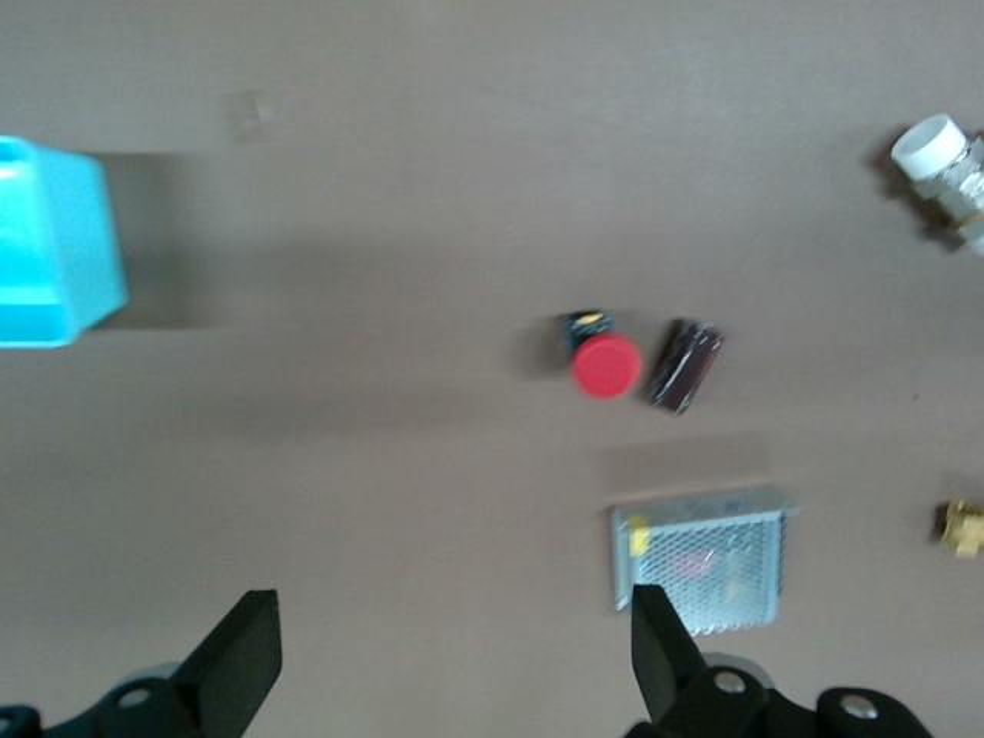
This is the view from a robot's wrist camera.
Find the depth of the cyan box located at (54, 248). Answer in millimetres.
About 315 millimetres
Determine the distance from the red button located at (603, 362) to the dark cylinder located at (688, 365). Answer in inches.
About 3.5 inches
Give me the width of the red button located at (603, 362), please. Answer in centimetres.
About 4.1 centimetres
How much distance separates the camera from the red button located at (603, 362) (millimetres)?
About 342 millimetres
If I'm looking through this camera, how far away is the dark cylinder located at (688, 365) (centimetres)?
About 40.1 centimetres
